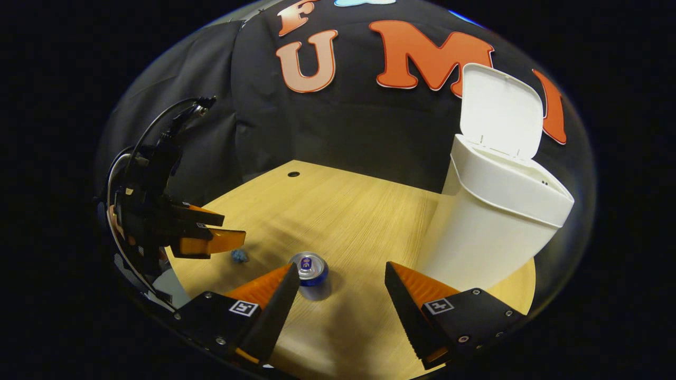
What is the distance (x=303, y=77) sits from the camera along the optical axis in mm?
495

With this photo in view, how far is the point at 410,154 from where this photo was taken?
51.0 cm

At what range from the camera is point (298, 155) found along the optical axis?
0.808m

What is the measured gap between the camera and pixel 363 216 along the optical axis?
0.468 m

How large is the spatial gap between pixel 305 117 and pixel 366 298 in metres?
0.721

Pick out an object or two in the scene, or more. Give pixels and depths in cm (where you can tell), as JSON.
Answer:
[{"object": "garbage bin", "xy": [496, 221]}, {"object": "can", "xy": [311, 268], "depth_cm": 20.8}]

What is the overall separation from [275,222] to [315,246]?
0.150 meters

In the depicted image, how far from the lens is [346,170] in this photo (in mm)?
707

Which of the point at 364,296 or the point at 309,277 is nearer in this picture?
the point at 309,277

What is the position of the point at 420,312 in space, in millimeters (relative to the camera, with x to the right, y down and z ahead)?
(47, 76, 65)

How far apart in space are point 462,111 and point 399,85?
23.5 cm

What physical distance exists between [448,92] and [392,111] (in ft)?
0.631

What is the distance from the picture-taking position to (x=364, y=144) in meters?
0.582

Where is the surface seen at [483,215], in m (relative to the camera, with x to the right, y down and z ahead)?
(0.161, 0.026, 0.136)

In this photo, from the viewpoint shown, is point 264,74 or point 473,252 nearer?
point 473,252

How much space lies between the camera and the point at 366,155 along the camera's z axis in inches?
23.94

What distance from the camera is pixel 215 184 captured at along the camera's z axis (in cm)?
79.4

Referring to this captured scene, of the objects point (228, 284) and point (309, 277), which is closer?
point (309, 277)
